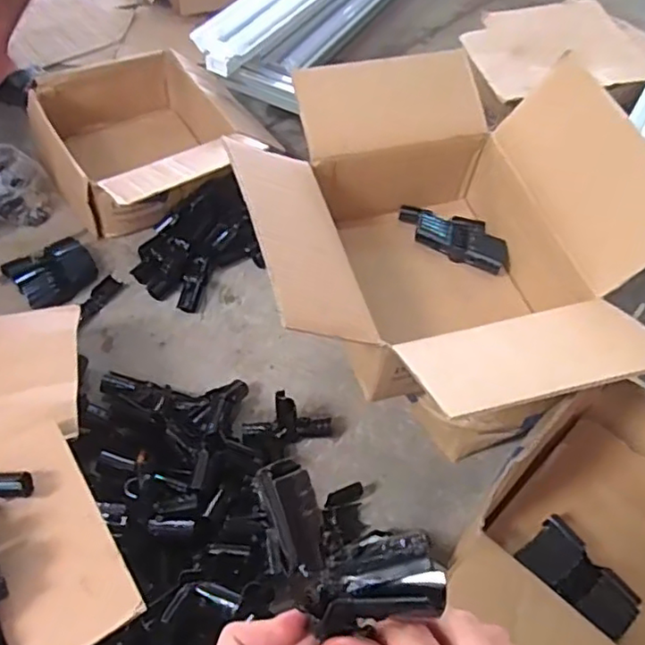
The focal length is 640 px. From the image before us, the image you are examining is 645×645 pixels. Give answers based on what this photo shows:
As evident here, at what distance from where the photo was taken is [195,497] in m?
0.76

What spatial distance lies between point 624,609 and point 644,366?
0.29 meters

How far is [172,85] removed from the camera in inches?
52.28

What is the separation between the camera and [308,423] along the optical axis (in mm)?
913

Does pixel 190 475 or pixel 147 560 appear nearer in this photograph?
pixel 147 560

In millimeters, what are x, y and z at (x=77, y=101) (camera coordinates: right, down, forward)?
(-486, -435, 1249)

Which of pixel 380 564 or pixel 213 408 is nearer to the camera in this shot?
pixel 380 564

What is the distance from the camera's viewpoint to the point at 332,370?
99.9 centimetres

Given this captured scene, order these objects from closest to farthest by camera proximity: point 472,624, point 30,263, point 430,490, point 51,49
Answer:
point 472,624 → point 430,490 → point 30,263 → point 51,49

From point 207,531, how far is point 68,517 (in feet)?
0.55

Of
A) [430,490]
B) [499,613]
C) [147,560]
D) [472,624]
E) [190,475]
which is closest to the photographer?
[472,624]

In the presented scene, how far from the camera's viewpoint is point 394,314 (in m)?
0.98

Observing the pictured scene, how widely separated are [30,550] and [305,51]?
1170 millimetres

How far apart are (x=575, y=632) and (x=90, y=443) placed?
2.009ft

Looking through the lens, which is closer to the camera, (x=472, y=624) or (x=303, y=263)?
(x=472, y=624)

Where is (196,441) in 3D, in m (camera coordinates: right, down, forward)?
(-0.170, 0.161, 0.833)

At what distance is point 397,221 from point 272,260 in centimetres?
36.0

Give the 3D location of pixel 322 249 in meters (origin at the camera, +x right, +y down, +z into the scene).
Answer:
(-0.003, -0.085, 0.763)

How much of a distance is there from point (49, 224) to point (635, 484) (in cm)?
104.8

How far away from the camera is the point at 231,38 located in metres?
1.20

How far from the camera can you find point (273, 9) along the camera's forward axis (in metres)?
1.24

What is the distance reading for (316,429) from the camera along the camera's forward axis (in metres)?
0.91

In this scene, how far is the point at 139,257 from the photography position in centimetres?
110.0
